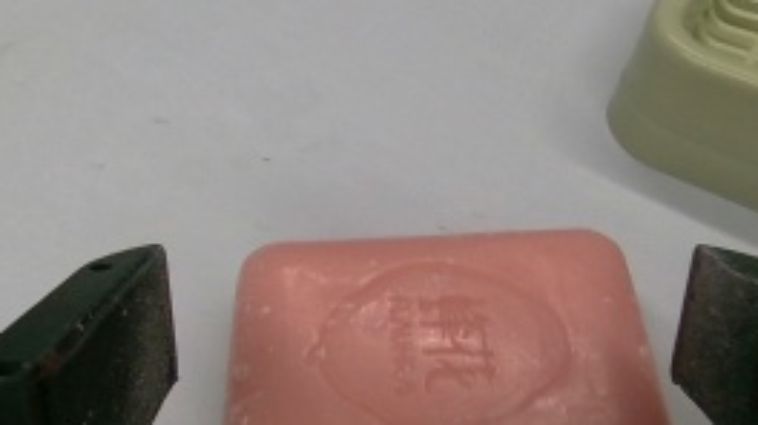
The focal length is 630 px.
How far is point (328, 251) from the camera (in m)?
0.123
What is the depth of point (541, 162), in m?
0.170
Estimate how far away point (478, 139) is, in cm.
17.5
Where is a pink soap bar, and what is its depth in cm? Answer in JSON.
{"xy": [443, 400], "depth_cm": 10.6}
